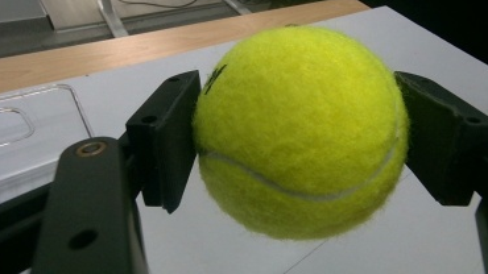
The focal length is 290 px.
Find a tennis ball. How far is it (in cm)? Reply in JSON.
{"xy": [301, 121], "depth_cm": 7.5}
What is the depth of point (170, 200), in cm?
8.3
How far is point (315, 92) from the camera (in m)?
0.08
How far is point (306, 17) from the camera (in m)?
0.58
